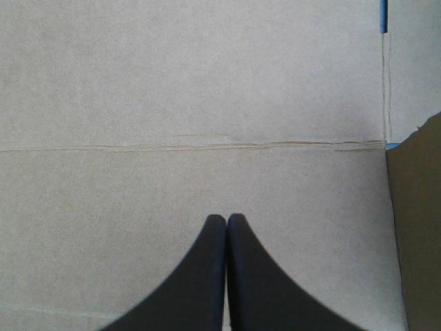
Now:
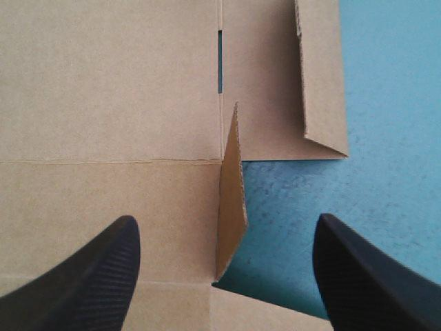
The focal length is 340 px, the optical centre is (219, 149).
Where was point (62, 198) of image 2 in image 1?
[154, 201]
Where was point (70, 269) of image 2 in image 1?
on the gripper
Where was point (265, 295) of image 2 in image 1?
out of view
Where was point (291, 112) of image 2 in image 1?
out of view
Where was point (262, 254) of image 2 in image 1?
out of view
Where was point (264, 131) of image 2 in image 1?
out of view
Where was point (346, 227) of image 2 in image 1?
on the gripper
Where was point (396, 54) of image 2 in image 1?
out of view
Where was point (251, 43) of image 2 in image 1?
out of view
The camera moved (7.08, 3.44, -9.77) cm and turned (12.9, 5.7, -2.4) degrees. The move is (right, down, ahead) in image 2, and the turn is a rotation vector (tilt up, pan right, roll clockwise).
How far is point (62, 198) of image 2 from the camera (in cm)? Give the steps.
In image 1: (154, 201)
Lens distortion: small
With the camera's turn undone = (154, 201) rotated by (-12.9, -5.7, 2.4) degrees = (109, 282)
Disparity in y = 282 − 198 = 84 px
Pixels from centre = 282 − 149 = 133 px
Depth = (focal length × move down − pixels from centre × move ahead) ÷ disparity = (340 × 3.44 − 133 × (-9.77)) ÷ 84 = (1169.6 − (-1299.41)) ÷ 84 = 2469.01 ÷ 84 = 29.4 cm
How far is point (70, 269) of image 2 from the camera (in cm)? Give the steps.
In image 1: it moves with the camera, so can't triangulate
Depth by eye ≈ 8.4 cm
